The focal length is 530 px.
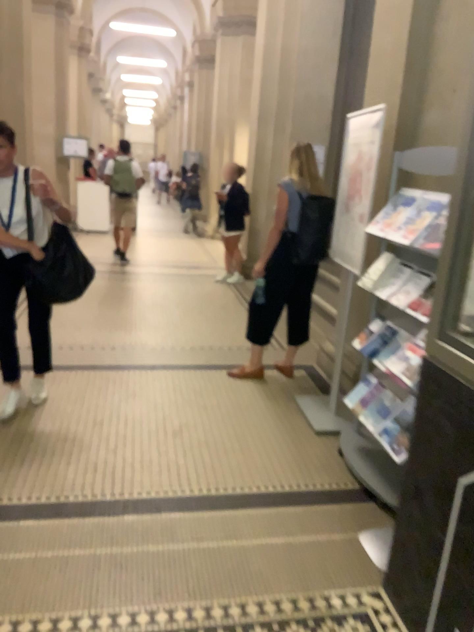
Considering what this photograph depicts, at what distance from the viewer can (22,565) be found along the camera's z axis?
6.39 feet

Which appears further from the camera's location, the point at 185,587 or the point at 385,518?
the point at 385,518

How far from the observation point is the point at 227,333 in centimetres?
486

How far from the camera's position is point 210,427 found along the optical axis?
3096mm

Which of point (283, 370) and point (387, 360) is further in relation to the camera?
point (283, 370)

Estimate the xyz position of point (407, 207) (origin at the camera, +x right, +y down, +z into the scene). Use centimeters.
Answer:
(81, -48, 252)

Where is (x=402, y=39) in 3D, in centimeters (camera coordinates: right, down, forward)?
(99, -161, 319)

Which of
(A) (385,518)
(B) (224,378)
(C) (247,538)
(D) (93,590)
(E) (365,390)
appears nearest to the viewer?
(D) (93,590)

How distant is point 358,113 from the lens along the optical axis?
9.82 ft

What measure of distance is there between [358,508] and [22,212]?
2.29 meters

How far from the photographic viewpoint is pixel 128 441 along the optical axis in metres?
2.86

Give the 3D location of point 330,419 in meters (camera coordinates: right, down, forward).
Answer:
(0.57, 0.66, 3.19)

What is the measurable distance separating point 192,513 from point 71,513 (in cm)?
51

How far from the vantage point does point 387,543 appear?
2.17m

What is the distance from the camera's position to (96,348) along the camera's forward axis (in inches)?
167

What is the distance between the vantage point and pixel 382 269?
2621 millimetres

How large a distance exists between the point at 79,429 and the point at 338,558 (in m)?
1.55

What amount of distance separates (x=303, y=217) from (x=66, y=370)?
6.41ft

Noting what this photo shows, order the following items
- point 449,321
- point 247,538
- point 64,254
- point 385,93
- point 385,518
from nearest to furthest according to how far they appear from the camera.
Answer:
point 449,321 → point 247,538 → point 385,518 → point 64,254 → point 385,93

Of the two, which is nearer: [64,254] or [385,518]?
[385,518]

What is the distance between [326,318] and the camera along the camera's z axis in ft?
15.3

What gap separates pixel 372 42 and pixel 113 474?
3.11 meters

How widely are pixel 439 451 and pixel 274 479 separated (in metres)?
1.14
